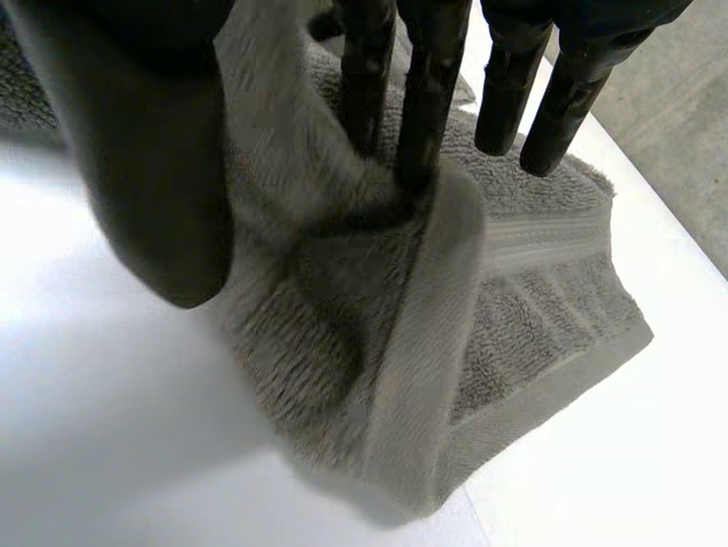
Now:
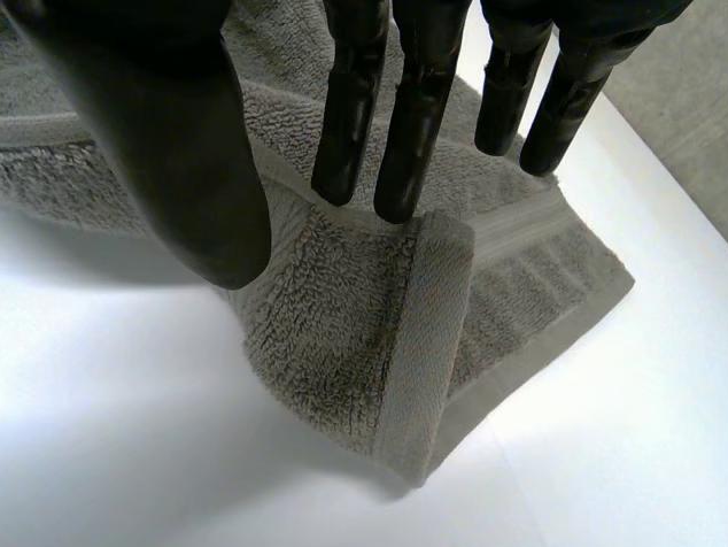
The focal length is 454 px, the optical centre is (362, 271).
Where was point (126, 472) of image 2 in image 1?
out of view
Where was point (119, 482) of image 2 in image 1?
out of view
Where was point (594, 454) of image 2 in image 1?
[594, 509]
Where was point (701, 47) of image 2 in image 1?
[661, 28]
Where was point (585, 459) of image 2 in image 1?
[584, 517]
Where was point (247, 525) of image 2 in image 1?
out of view
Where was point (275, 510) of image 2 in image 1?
out of view
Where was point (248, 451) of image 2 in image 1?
out of view
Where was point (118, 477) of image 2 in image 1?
out of view
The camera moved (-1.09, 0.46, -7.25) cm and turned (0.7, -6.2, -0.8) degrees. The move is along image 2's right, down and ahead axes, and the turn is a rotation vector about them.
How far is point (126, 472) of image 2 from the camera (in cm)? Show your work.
Match in image 1: out of view, so can't triangulate
Estimated depth: about 15.6 cm
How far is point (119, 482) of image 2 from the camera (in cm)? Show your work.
Match in image 1: out of view, so can't triangulate
Estimated depth: about 15.5 cm
